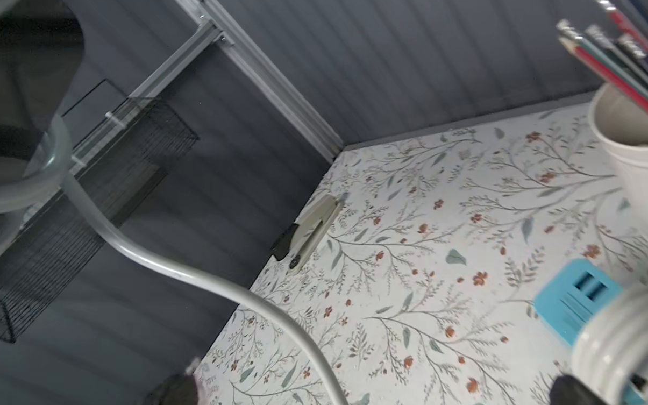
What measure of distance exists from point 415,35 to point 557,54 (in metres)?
0.202

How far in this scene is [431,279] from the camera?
0.412 metres

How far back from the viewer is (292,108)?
34.46 inches

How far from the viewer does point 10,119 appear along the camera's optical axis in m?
0.129

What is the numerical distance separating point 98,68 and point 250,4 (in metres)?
0.294

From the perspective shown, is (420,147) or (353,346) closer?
(353,346)

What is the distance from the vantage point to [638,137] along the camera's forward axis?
24.2 cm

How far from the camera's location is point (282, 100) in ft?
2.845

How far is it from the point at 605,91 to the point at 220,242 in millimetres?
734

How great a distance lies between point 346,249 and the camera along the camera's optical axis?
23.19 inches

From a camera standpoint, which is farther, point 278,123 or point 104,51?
point 278,123

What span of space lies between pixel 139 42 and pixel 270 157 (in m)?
0.322

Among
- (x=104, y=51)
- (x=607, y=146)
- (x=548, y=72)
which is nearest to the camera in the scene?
(x=607, y=146)

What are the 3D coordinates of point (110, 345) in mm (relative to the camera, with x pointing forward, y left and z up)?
(729, 379, -240)

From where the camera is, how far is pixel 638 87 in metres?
0.218

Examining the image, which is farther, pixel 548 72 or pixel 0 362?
pixel 0 362

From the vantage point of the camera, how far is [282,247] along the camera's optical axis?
65.5cm

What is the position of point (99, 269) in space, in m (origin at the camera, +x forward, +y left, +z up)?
(0.721, 0.395, -0.111)

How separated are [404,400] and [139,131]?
647 mm

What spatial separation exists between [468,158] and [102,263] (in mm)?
661

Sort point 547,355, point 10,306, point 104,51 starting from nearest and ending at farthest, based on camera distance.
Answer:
point 547,355 < point 10,306 < point 104,51

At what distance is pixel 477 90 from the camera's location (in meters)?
0.532

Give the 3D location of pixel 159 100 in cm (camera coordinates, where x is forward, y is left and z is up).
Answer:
(75.4, 31.3, 18.6)
